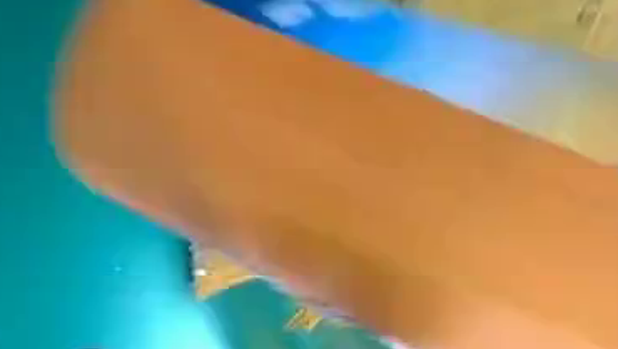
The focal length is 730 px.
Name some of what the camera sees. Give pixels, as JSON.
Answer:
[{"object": "bottle", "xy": [430, 191]}]

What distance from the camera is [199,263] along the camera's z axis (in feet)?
1.622

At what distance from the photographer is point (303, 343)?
25.88 inches

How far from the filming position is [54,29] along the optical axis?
0.329 meters

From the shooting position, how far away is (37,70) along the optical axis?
0.339 meters
